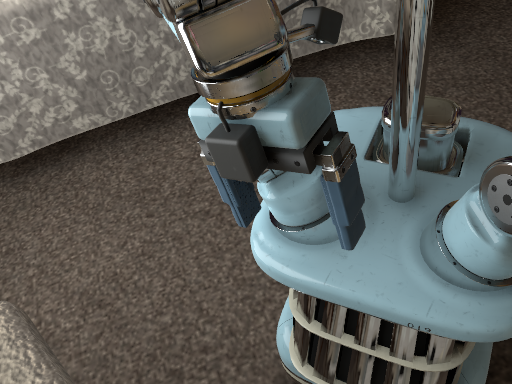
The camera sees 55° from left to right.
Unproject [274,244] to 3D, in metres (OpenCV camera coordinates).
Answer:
(0.034, 0.097, 0.895)

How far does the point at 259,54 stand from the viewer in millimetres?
301

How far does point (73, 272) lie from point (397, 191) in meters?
1.07

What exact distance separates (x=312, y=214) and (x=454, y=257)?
0.24 metres

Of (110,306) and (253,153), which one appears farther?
(110,306)

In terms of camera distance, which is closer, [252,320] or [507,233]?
[507,233]

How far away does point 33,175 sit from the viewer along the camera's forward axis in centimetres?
186.9

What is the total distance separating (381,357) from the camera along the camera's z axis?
0.91 metres

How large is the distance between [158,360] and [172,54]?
1.02m

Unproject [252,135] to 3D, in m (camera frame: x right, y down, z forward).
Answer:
(-0.002, -0.038, 0.325)

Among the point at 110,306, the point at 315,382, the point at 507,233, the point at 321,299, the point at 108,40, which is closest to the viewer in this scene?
the point at 507,233

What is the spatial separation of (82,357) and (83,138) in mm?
959

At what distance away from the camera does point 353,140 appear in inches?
40.92

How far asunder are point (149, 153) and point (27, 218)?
1.590ft

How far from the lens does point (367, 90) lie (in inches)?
73.52

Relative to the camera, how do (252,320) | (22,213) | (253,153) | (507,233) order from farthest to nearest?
(22,213), (252,320), (507,233), (253,153)

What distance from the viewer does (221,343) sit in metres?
1.28

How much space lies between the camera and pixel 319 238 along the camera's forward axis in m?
0.86

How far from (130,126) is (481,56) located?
1.41 meters

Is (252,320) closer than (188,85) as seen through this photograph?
Yes

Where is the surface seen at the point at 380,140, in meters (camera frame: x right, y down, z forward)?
(0.270, -0.112, 1.055)

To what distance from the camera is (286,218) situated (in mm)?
861

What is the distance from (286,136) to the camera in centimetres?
31.8
